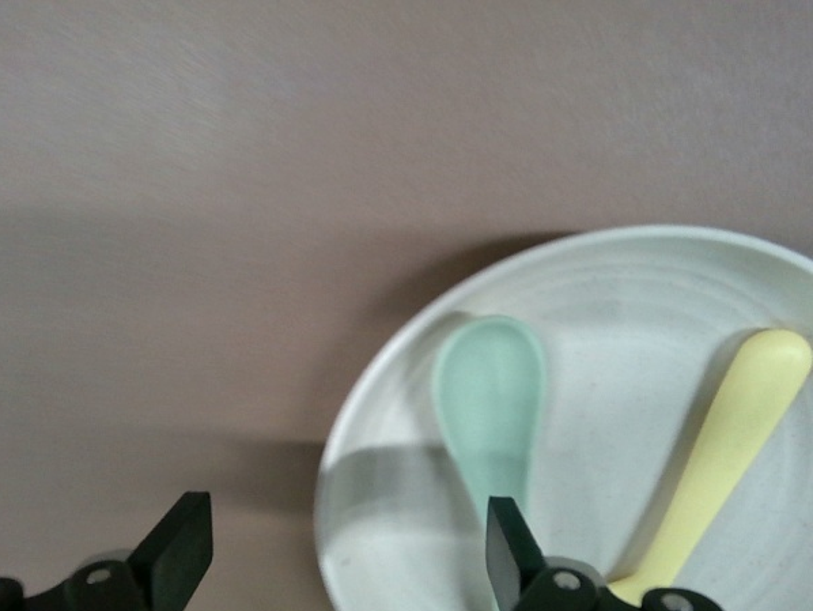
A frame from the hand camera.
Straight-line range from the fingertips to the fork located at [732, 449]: 5.4 inches.
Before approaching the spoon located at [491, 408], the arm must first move 1.9 inches to the right and 1.3 inches up.
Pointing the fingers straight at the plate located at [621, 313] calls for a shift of 3.6 inches to the right and 2.6 inches up.
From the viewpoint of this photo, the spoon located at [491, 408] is 7.1 inches away.
